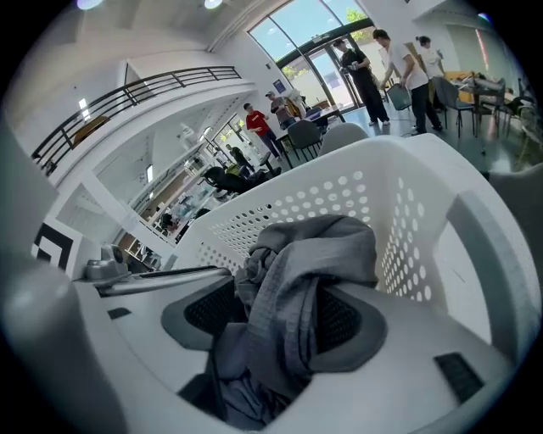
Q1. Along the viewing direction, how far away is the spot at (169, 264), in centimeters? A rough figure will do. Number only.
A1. 20

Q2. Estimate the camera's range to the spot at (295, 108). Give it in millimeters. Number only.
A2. 3317

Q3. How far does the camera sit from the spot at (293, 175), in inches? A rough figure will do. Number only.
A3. 5

